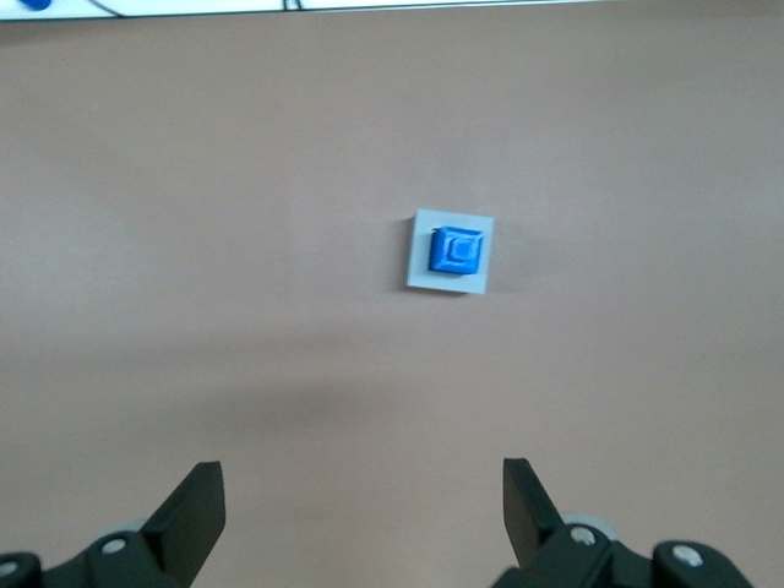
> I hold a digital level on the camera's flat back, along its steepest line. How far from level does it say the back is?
3 deg
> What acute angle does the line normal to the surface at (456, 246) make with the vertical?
12 deg
